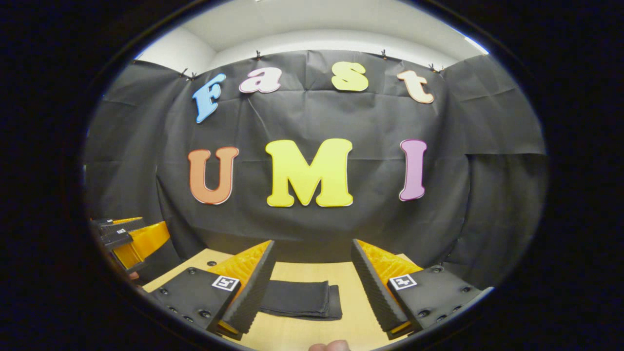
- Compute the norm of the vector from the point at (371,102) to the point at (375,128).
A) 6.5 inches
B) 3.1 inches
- A
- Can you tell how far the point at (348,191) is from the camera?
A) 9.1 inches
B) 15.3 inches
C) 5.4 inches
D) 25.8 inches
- D
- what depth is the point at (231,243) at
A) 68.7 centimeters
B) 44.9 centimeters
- A
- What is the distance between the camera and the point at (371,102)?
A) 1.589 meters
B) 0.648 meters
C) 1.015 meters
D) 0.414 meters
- B
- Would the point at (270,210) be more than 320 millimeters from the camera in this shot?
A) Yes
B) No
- A
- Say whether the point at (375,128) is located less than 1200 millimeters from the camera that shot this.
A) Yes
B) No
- A
